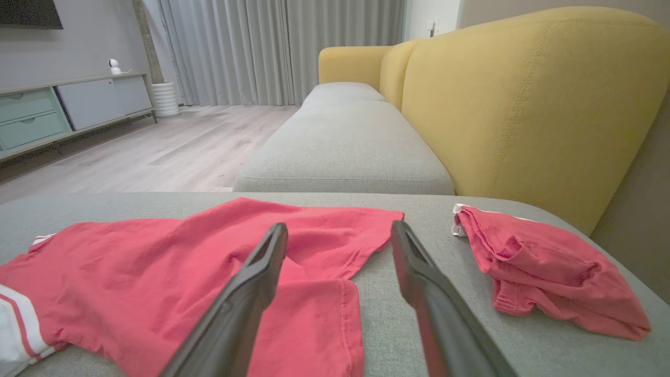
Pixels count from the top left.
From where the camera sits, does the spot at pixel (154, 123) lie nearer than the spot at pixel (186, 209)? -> No
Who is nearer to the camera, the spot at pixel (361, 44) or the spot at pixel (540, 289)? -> spot at pixel (540, 289)
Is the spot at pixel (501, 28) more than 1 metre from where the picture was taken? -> No
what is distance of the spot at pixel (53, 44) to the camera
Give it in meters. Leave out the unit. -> 1.87
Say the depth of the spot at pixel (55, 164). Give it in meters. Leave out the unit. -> 1.69
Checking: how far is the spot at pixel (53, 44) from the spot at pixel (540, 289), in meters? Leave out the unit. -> 3.22
